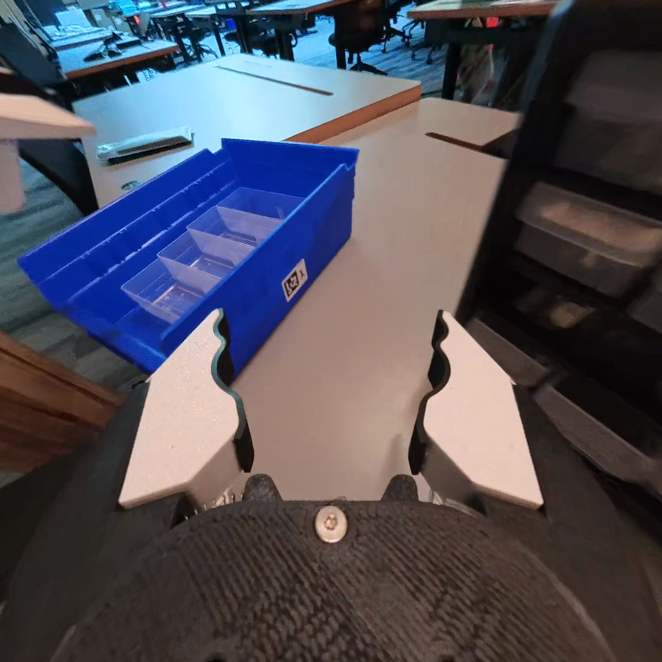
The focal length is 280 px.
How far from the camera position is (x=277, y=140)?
0.567 metres

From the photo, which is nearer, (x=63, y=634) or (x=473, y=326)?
(x=63, y=634)

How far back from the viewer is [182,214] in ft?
1.192

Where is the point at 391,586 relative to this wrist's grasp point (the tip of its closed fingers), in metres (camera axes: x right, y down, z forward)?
(0.009, 0.054, -0.110)

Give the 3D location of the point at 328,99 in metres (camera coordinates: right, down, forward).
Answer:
(-0.007, -0.576, 0.690)

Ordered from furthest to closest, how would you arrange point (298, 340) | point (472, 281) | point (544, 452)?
point (298, 340) > point (472, 281) > point (544, 452)

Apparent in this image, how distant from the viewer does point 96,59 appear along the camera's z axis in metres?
1.914

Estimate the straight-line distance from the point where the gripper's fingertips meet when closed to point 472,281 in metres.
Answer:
0.101

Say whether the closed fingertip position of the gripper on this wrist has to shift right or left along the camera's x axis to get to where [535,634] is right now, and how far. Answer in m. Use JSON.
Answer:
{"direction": "right", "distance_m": 0.028}

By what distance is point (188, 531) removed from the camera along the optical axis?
0.159 ft

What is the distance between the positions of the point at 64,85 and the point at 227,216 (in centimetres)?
291.7

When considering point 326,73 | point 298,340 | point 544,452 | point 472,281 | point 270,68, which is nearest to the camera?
point 544,452

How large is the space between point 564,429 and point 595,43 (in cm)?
17.3

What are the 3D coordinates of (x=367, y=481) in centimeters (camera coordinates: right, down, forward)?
(2.6, 10.9, 20.1)

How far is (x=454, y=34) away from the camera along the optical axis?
1.533 metres

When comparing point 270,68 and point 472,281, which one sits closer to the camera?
point 472,281

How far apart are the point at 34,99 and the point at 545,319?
319 mm

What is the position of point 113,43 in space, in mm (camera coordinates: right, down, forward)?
(-1703, -2258, 2180)

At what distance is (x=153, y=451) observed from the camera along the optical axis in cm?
6.5

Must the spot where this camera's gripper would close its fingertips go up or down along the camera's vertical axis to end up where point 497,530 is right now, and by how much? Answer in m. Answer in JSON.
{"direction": "down", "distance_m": 0.052}

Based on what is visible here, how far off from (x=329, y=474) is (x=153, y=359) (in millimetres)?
169

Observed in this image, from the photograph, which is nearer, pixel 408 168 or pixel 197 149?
pixel 408 168

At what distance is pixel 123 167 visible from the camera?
1.959 feet

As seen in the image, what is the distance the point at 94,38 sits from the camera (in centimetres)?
300.3

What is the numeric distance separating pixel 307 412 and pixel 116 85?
9.850 ft

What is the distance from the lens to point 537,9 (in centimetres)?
117.2

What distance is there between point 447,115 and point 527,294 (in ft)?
2.050
